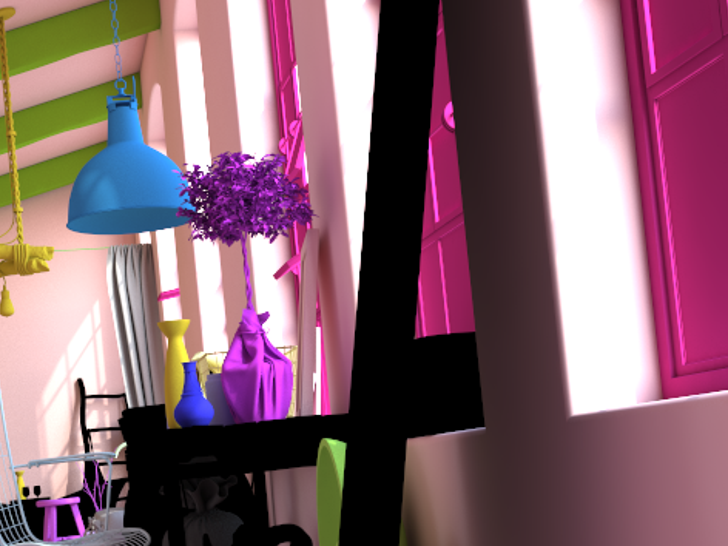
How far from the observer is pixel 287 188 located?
466 cm

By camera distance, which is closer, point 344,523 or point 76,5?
point 344,523

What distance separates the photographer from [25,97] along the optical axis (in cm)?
1114

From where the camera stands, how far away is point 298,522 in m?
5.83

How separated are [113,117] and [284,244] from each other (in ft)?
4.67

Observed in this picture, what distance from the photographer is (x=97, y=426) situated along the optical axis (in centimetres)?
1329

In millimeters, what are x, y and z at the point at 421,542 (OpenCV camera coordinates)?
(168, 772, 3907)

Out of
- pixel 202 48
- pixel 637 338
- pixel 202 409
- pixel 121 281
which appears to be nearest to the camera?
pixel 637 338

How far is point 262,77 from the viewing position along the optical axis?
22.1ft

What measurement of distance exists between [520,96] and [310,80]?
2.11 m

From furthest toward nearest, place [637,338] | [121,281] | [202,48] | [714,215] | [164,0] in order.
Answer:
[121,281] > [164,0] > [202,48] > [637,338] > [714,215]

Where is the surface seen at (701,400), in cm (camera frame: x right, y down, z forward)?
(54, 21, 224)

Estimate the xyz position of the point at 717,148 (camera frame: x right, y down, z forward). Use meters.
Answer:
(0.64, -0.22, 2.61)

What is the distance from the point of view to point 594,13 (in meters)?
2.92

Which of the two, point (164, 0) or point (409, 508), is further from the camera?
point (164, 0)

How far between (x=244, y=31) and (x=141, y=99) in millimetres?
5072

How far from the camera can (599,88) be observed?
2.90 metres

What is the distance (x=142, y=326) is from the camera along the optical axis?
38.2 ft

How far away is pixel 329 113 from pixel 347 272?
1.80 feet

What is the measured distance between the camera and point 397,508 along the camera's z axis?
7.84 feet

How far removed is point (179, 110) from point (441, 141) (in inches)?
199

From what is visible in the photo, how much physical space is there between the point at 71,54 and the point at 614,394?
7.51 meters

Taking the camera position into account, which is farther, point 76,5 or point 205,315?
point 76,5
